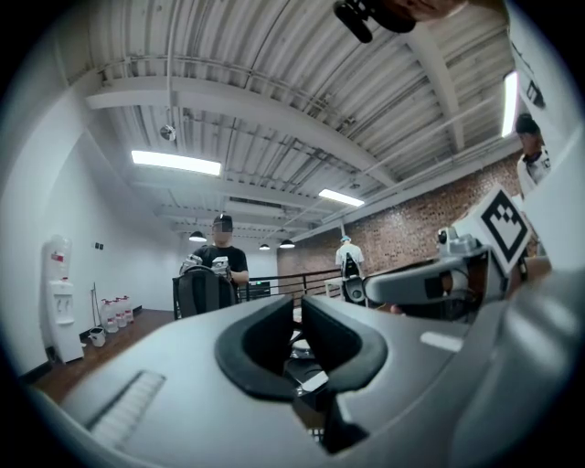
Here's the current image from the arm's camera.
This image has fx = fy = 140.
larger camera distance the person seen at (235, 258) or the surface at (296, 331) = the person seen at (235, 258)
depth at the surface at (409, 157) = 7.0 ft
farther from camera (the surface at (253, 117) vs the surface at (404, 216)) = the surface at (404, 216)
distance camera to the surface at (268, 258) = 18.1 ft
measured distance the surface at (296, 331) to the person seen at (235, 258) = 2.4 ft
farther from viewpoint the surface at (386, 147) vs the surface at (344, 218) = the surface at (344, 218)
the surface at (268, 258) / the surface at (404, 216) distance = 15.9 ft
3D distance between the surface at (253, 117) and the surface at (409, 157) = 9.7 ft
